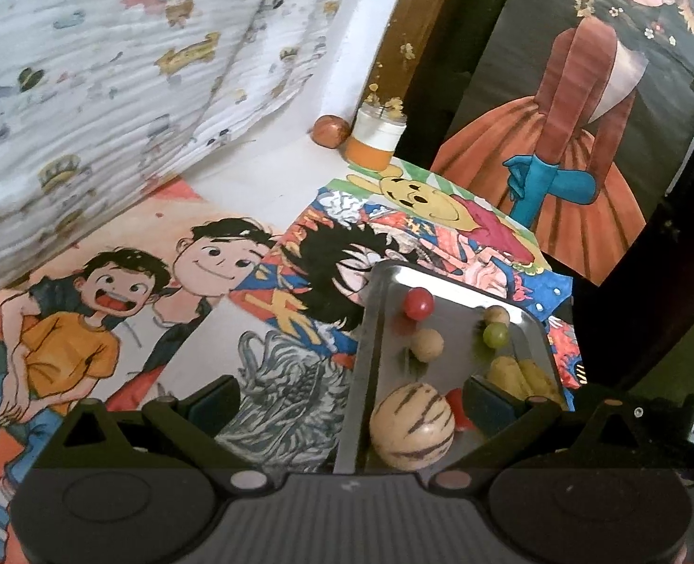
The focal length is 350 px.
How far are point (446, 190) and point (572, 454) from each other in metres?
0.593

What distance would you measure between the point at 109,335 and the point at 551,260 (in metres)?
0.970

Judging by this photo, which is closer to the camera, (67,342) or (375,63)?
(67,342)

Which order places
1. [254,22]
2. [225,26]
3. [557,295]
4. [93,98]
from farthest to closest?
1. [557,295]
2. [254,22]
3. [225,26]
4. [93,98]

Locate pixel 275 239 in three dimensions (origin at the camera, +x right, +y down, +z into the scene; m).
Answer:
(-0.070, -0.042, 0.338)

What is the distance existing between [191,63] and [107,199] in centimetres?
13.3

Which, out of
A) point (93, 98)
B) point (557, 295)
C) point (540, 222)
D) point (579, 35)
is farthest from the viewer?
point (540, 222)

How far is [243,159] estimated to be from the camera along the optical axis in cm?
44.6

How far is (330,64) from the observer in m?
0.547

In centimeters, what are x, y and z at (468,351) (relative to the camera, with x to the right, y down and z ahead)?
(11.0, 6.3, 29.9)

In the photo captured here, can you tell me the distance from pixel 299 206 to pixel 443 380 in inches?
10.10

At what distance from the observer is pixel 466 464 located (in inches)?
2.47

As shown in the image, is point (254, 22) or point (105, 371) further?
point (254, 22)

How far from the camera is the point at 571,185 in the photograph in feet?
2.350

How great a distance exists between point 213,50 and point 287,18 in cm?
13.6

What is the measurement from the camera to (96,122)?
176mm

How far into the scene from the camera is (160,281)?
0.247 m

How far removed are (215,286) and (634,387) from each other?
0.971 metres

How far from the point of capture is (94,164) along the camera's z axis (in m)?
0.195

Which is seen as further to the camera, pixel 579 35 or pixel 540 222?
pixel 540 222

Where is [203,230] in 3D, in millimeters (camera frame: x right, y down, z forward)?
(-137, -50, 313)

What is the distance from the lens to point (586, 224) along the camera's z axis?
748 millimetres

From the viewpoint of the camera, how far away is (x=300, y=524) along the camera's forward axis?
0.046 metres
